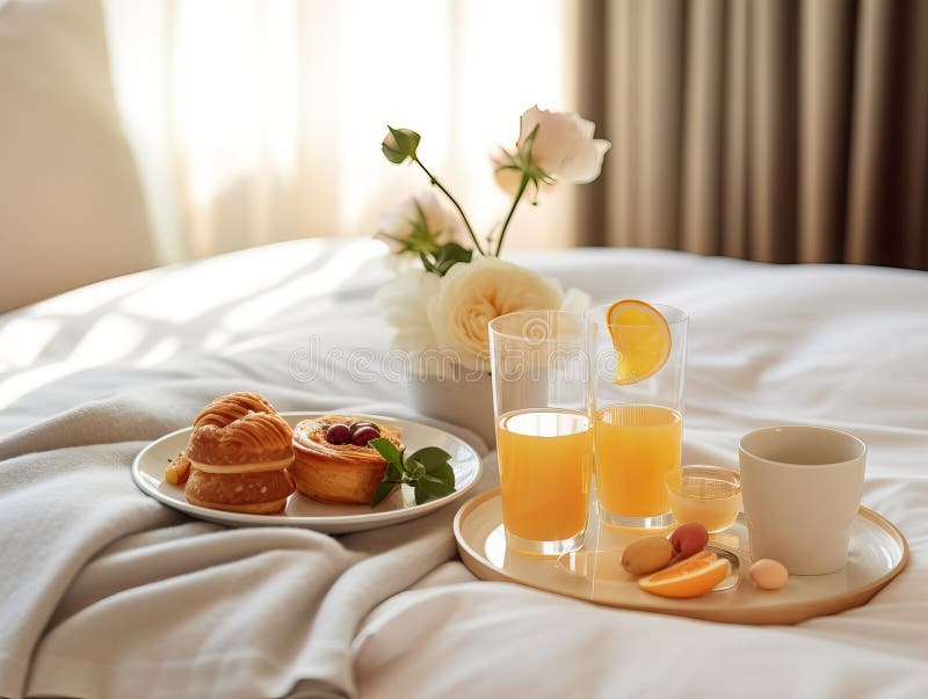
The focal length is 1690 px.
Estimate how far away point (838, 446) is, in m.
1.19
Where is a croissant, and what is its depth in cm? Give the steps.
Pixel: (239, 457)
Endpoints: (239, 393), (240, 511)
Apparent span = sqrt((240 - 239)^2 + (511 - 393)^2) = 118 px
Real span: about 8.7 cm
Distance = focal length * real span / apparent span = 1690 * 8.7 / 118 = 124.6 cm
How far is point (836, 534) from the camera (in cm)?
116.5
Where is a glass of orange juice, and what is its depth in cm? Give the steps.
Pixel: (543, 429)
Endpoints: (536, 311), (548, 554)
Apparent span = sqrt((548 - 536)^2 + (554 - 311)^2) = 243 px
Real span: about 17.7 cm
Distance = focal length * real span / apparent span = 1690 * 17.7 / 243 = 123.1 cm
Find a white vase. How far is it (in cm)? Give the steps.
Pixel: (457, 401)
Endpoints: (410, 379), (494, 420)
Apparent span = sqrt((494 - 410)^2 + (420 - 379)^2) = 93 px
Real span: about 8.1 cm
Distance = focal length * real span / apparent span = 1690 * 8.1 / 93 = 147.2 cm
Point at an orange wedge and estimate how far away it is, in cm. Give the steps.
Pixel: (687, 576)
Endpoints: (643, 589), (727, 565)
Apparent span = sqrt((727 - 643)^2 + (589 - 565)^2) = 87 px
Real span: about 5.9 cm
Distance = focal length * real span / apparent span = 1690 * 5.9 / 87 = 114.6 cm
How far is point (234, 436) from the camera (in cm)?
124.3
